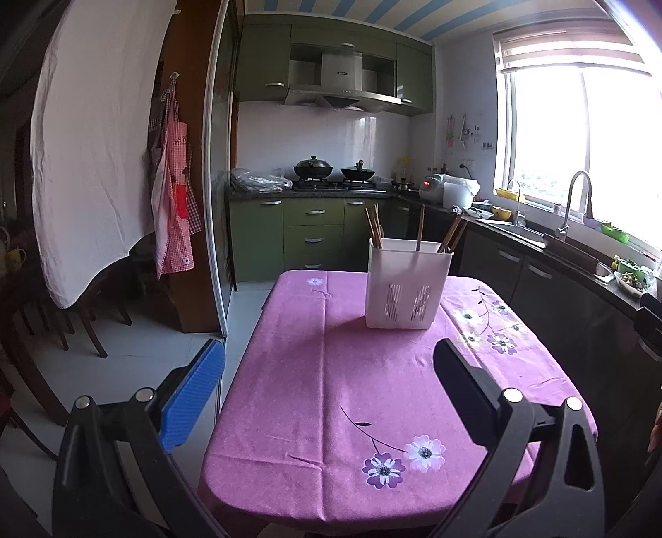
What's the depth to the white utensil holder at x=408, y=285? Roughly 42.0 cm.
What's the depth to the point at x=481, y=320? Roughly 48.1 cm.
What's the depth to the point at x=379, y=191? Roughly 197.0 cm.
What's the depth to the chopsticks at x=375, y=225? Roughly 38.4 cm.
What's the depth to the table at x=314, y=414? Roughly 28.7 cm.
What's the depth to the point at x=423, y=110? Roughly 189.8 cm.
